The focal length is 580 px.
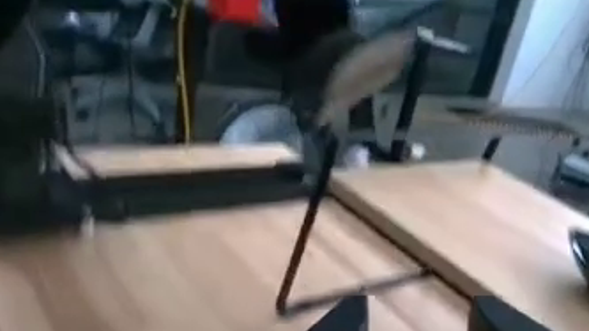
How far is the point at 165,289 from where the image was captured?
0.515 m

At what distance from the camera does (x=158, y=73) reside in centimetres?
327.9

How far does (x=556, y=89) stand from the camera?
14.696 feet

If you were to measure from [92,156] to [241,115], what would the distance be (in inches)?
57.47

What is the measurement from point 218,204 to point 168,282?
16.5 cm

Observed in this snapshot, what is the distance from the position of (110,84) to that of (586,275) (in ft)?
10.994

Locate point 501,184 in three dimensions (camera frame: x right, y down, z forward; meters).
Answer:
(0.184, 0.017, 0.491)

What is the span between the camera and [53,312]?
18.24 inches

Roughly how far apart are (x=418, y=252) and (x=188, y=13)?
2307 mm

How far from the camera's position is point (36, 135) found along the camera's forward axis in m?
0.547

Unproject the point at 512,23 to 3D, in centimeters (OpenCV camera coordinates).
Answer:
(174.4, -113.5, 451.2)

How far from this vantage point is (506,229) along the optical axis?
406 millimetres

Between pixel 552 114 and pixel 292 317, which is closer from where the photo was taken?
pixel 292 317

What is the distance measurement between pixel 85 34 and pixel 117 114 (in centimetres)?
45.1

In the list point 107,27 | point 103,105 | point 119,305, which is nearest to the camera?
point 119,305

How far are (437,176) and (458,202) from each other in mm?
51

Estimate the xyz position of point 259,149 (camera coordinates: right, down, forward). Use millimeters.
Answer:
(-50, -23, 899)

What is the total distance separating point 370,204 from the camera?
0.403m

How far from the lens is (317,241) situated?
0.648m

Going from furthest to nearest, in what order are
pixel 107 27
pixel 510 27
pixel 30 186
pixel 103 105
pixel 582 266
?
pixel 510 27
pixel 103 105
pixel 107 27
pixel 30 186
pixel 582 266

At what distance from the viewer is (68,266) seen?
1.712ft

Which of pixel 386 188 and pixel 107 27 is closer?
pixel 386 188
